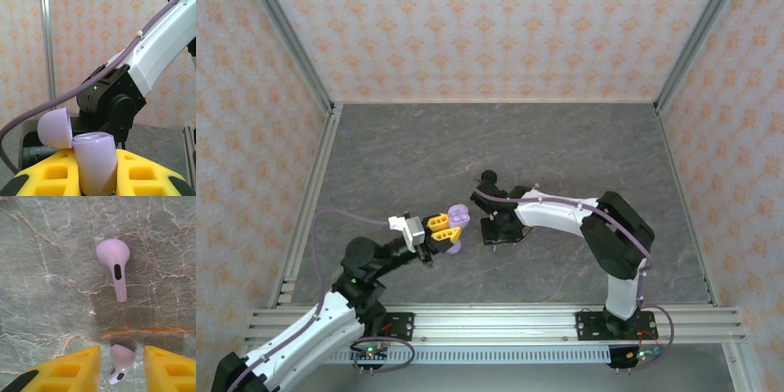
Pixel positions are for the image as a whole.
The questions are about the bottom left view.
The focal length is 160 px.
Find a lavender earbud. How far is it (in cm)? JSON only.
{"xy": [121, 362], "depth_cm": 9.4}
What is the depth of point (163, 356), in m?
0.08
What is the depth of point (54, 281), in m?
0.10
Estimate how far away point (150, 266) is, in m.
0.08
